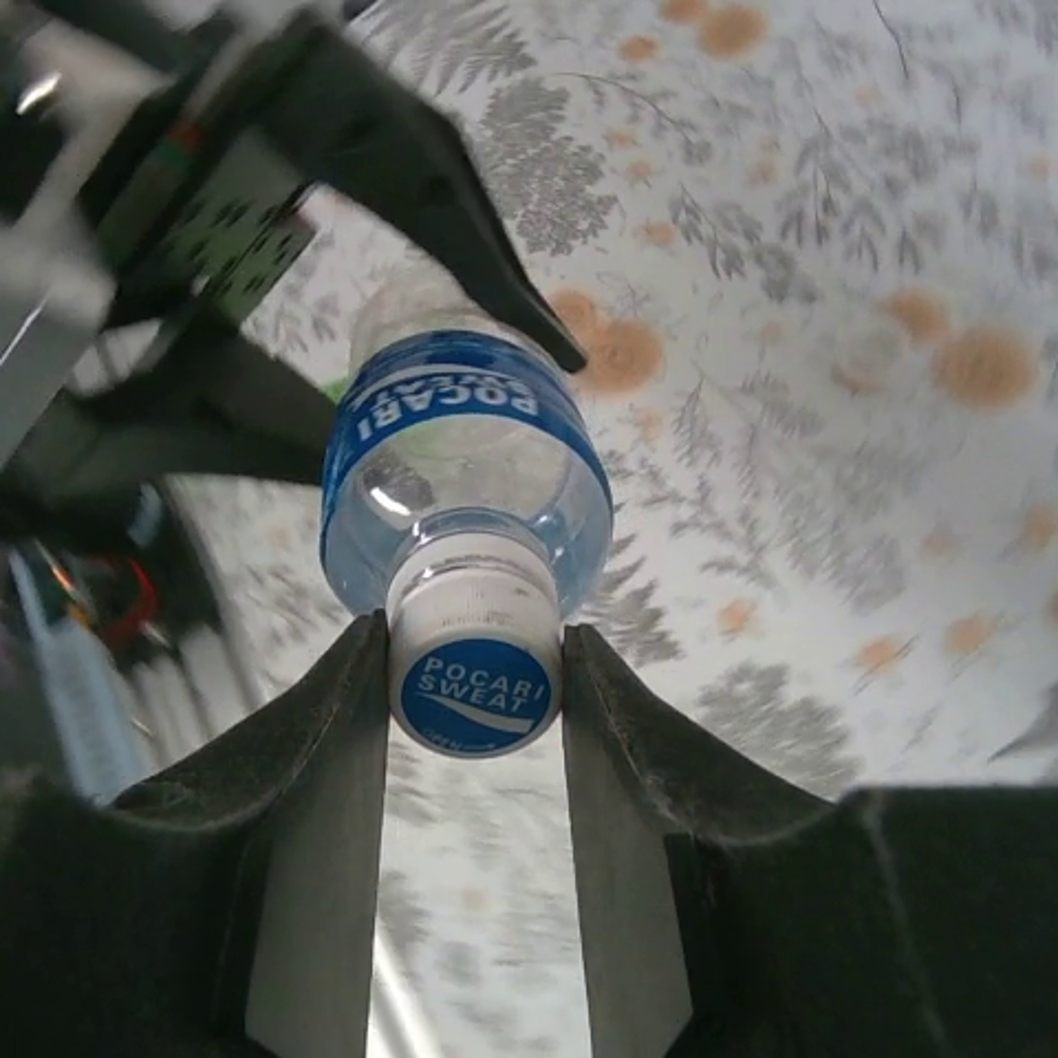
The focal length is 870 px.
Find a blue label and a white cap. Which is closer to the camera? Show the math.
Blue label: pixel (477, 695), depth ≈ 10.6 cm
White cap: pixel (472, 596), depth ≈ 14.1 cm
Comparison: 10.6 < 14.1
Closer: blue label
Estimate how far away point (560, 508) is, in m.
0.17
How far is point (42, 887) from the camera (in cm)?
3.3
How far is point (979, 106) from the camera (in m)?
0.44
